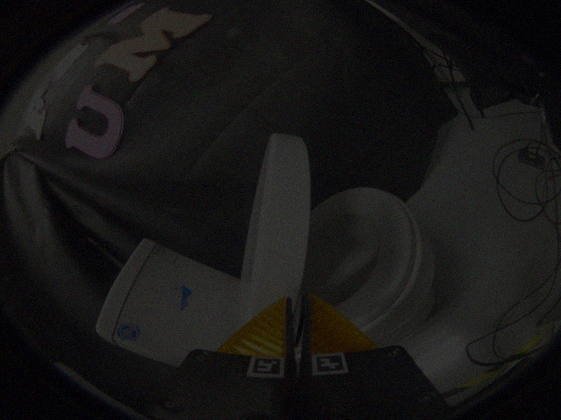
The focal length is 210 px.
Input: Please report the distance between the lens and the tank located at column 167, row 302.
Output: Approximately 36.0 cm.
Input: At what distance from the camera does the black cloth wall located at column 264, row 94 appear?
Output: That's 52.7 cm.
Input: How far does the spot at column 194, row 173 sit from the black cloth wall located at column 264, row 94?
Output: Close to 36.1 cm.
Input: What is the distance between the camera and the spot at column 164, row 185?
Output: 67.3 cm.
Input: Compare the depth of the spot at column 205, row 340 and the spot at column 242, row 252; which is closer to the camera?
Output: That would be the spot at column 205, row 340.
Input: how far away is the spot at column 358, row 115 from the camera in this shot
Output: The depth is 56.6 cm.
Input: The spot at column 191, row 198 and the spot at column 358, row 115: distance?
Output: Around 64.1 cm.
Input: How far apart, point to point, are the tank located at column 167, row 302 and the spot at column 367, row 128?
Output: Somewhere around 76.6 cm.
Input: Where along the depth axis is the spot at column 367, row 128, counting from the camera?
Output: The camera is 59.2 cm from the spot at column 367, row 128.
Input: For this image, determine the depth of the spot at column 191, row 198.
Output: The spot at column 191, row 198 sits about 70.8 cm away.
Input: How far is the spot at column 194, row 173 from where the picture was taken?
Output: It's 65.8 cm away.
